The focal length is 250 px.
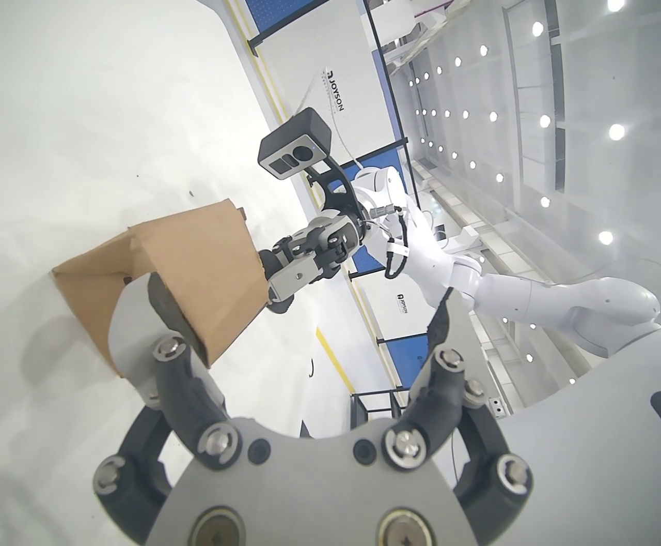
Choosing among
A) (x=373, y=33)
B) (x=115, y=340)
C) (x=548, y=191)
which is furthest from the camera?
(x=548, y=191)

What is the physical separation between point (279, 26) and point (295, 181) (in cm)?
139.4

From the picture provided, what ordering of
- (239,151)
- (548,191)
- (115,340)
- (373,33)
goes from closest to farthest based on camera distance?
1. (115,340)
2. (239,151)
3. (373,33)
4. (548,191)

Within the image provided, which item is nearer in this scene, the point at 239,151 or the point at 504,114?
the point at 239,151

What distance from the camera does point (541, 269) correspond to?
15.587 ft

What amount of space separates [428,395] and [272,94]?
10.178 ft

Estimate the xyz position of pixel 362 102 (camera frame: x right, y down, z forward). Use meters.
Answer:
(0.462, -1.736, 2.388)

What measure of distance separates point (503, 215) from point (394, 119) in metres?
4.76

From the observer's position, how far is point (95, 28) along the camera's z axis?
0.19 metres

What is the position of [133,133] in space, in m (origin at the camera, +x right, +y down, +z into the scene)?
(-0.163, -0.129, 0.211)

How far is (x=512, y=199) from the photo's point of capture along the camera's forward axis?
17.146 ft

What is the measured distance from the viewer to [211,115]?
335 millimetres

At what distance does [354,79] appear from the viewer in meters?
2.29

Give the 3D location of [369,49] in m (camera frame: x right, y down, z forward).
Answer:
(0.493, -2.080, 2.150)

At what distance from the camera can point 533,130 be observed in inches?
163.73

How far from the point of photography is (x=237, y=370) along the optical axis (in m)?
0.27

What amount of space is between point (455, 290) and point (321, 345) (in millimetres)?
1996

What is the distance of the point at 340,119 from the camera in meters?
2.50

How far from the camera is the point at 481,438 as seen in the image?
67mm

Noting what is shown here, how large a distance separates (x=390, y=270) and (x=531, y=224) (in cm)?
655.4

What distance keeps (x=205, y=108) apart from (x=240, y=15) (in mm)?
2916

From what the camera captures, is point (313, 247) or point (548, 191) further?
point (548, 191)

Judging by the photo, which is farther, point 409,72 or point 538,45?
point 409,72
